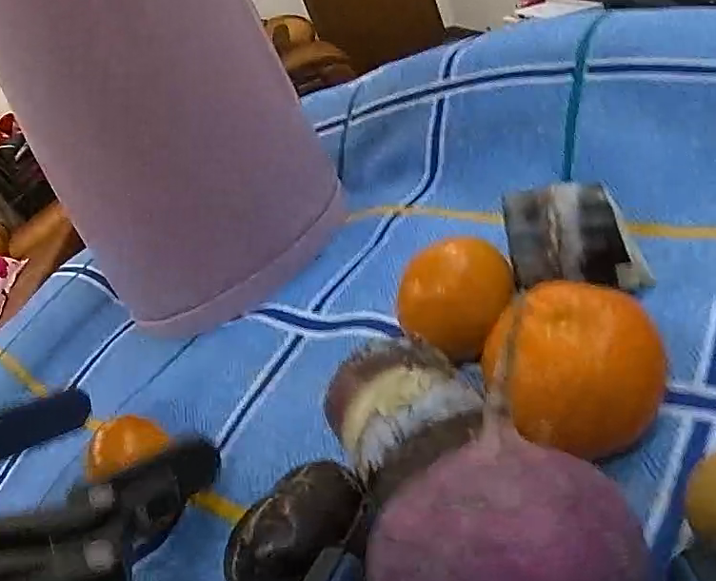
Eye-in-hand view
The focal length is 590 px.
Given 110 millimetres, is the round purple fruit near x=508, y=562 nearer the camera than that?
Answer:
yes
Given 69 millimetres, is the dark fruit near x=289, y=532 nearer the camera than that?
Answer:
no
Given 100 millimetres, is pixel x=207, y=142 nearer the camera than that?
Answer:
no
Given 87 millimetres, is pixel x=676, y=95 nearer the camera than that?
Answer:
no
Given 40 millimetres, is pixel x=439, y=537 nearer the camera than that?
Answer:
no
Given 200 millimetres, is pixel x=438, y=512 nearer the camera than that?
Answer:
yes
